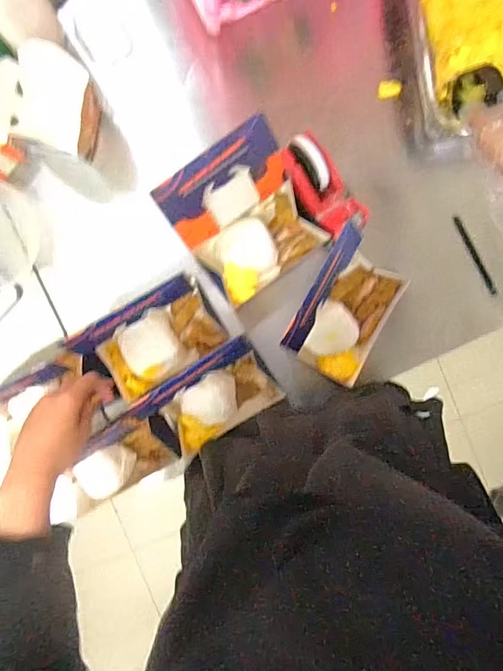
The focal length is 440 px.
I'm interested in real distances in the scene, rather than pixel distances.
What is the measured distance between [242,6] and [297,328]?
1.866 ft

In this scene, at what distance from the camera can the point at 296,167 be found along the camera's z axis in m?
0.611

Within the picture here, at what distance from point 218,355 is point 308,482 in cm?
18.4

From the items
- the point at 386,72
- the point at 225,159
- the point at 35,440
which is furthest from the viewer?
the point at 386,72

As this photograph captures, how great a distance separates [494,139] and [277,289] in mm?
339

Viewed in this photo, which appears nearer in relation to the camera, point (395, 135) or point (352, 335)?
point (352, 335)

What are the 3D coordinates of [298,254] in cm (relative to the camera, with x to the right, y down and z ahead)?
(7.1, -12.2, 66.8)

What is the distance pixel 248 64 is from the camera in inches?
30.80

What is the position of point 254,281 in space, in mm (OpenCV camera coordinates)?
(5, -80, 653)

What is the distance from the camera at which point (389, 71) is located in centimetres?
73.3

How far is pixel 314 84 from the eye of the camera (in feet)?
2.574

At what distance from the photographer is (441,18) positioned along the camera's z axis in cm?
66.5

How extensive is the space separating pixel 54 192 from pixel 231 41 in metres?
0.400

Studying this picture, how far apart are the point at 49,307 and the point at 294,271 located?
1.316 feet

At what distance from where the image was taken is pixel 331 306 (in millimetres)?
668

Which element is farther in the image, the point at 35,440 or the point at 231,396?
the point at 231,396

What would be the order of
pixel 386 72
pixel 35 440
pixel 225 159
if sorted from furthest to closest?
pixel 386 72
pixel 225 159
pixel 35 440

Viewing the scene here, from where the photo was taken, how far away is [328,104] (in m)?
0.795

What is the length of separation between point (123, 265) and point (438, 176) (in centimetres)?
53.7

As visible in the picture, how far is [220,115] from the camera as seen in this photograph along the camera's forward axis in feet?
2.710

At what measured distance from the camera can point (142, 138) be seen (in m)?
0.780

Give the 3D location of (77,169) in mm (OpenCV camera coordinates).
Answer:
(-270, -258, 685)
